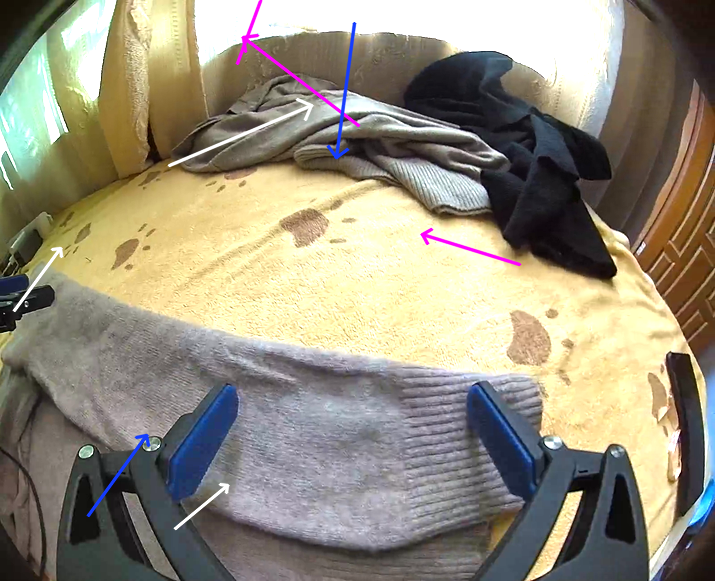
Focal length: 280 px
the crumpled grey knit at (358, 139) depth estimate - 24.1 centimetres.
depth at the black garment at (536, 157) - 18.2 centimetres.
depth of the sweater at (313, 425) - 11.2 centimetres.
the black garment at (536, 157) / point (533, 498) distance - 26.1 centimetres.
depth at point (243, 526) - 8.3 centimetres.
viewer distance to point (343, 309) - 16.0 centimetres.
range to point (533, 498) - 4.4 centimetres.
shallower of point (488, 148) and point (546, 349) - Point (546, 349).
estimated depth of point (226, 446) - 10.5 centimetres.
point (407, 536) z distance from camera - 7.7 centimetres.
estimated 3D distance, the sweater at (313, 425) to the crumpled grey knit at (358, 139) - 25.5 centimetres.
